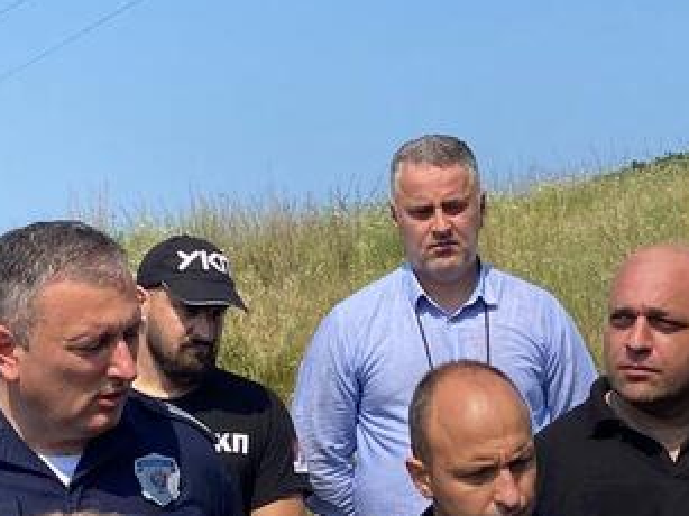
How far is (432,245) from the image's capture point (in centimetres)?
526

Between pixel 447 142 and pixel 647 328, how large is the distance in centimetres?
161

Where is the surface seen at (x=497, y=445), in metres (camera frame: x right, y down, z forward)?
(0.32, 0.39, 3.44)

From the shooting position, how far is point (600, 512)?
12.9 feet

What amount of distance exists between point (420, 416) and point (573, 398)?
177 centimetres

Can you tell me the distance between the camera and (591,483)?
3.97 metres

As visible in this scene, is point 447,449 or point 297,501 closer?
point 447,449

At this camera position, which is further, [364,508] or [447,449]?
[364,508]

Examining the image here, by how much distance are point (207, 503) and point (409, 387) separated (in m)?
1.46

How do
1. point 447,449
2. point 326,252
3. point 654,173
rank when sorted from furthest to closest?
point 654,173 → point 326,252 → point 447,449

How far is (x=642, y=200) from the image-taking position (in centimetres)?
1620

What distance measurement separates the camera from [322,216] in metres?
15.9

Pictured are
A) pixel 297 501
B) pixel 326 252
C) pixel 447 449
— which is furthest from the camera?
pixel 326 252

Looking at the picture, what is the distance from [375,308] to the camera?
5342 mm

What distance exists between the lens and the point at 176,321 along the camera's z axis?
5116 mm

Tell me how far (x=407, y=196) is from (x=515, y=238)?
9.91 meters

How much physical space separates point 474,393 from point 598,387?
717 millimetres

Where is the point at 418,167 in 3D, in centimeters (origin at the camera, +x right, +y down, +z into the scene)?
(24, -29, 535)

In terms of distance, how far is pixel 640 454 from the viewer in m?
3.99

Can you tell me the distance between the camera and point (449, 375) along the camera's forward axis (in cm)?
360

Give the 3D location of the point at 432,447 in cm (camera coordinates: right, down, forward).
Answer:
(19, 41, 352)

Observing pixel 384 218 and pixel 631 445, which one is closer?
pixel 631 445

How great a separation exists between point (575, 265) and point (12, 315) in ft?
32.4
